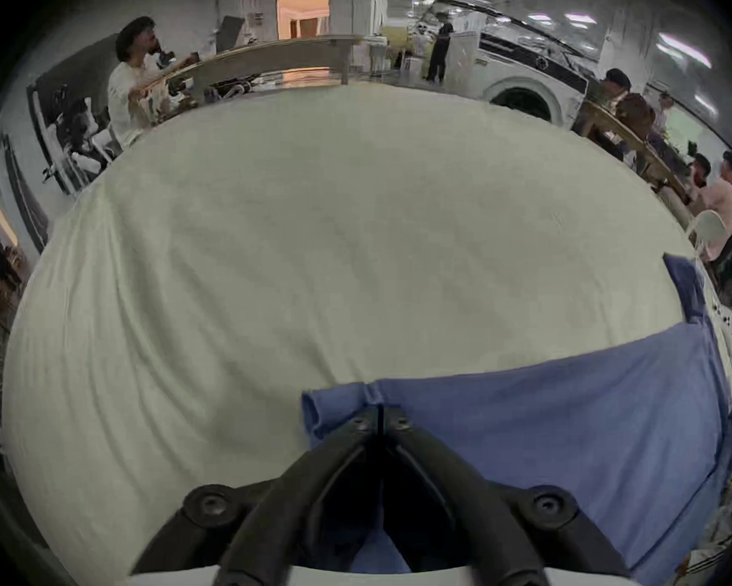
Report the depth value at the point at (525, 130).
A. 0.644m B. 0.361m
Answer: B
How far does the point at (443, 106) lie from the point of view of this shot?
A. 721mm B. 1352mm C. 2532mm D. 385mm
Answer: D
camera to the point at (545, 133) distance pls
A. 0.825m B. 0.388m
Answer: B
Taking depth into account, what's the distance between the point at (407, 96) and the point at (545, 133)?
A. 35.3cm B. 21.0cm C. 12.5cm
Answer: A
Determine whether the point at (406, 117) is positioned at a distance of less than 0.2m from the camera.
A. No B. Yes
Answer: A
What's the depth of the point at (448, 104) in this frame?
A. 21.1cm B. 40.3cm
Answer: B
